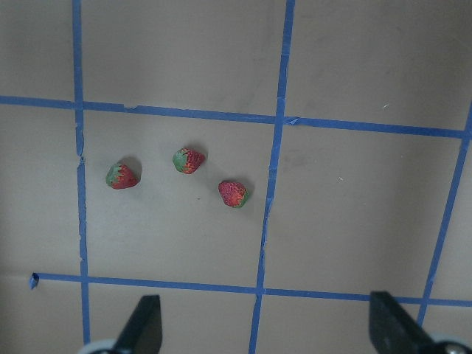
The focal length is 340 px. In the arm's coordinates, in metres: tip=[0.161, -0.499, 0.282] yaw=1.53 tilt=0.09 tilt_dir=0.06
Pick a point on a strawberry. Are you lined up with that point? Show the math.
Strawberry: at (234, 195)
Going straight down, the gripper lands at: (246, 181)
Error right in the image: about -0.015 m
Error up in the image: about -0.012 m
Image right, in the arm's axes = (cos(yaw), sin(yaw)) = (cos(1.53), sin(1.53)) = (0.041, 0.999)
Image up, in the arm's axes = (-sin(yaw), cos(yaw)) = (-0.999, 0.041)
Move = error right * image right + error up * image up = -0.015 * (0.041, 0.999) + (-0.012) * (-0.999, 0.041) = (0.011, -0.015) m
Goal = tip + move = (0.161, -0.499) + (0.011, -0.015) = (0.172, -0.514) m
Distance to move = sqrt(0.011^2 + (-0.015)^2) = 0.019 m
Lined up (within 0.02 m)? 0.019 < 0.02, so yes
